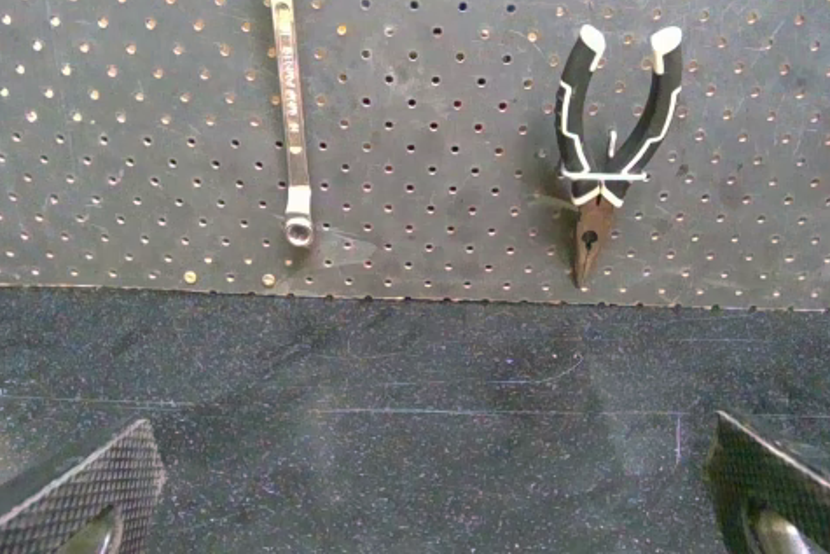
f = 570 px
1. left or right to line up w/ the slim silver wrench at [287, 83]?
left
2. Which side would I find the dark perforated pegboard at [46, 100] on relative to my fingers, left or right?
left
3. tcp to the dark perforated pegboard at [46, 100] along the approach axis, how far
around 24.1cm
4. what depth is the slim silver wrench at [287, 83] at
around 31.1cm
